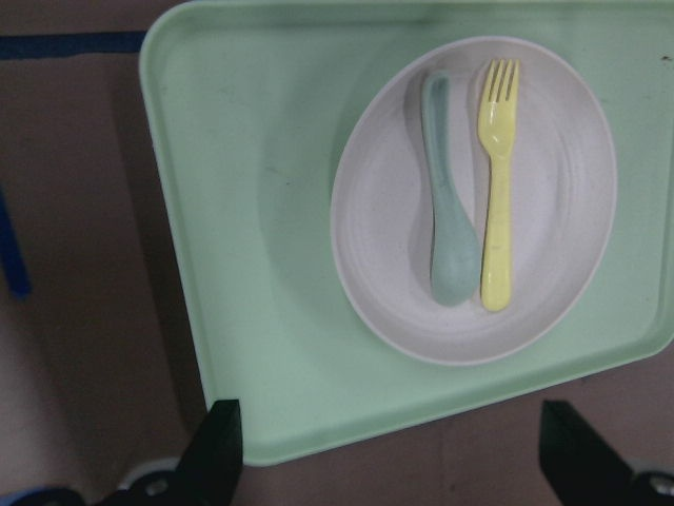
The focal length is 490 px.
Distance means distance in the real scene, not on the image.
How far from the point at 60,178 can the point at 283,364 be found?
0.147m

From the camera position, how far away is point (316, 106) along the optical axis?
251 millimetres

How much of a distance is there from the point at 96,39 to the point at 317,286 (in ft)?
0.517

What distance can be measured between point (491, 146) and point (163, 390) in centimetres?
22.7

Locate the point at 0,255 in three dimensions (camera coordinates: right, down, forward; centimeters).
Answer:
(-15.4, 0.2, 21.9)

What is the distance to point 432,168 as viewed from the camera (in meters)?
0.279

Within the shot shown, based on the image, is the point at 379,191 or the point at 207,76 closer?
the point at 207,76

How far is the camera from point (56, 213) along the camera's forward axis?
222mm

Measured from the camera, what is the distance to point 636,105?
0.330 metres

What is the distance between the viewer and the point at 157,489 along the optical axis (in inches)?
3.77

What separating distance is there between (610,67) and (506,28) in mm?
86

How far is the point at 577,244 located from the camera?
0.330 m

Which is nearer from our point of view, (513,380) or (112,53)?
(112,53)

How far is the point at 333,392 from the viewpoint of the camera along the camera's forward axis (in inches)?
11.71

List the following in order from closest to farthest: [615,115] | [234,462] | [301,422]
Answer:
[234,462] → [301,422] → [615,115]

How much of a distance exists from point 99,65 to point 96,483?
211 millimetres

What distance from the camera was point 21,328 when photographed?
9.04 inches

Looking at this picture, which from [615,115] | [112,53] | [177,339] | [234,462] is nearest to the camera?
[234,462]

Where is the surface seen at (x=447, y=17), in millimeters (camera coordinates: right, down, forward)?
(55, -126, 264)

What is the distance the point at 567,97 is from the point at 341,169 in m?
0.148

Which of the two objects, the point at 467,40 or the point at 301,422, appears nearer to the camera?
the point at 467,40

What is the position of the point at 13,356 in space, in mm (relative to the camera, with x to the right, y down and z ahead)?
(-157, 49, 231)

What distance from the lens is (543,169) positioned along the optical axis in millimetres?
312
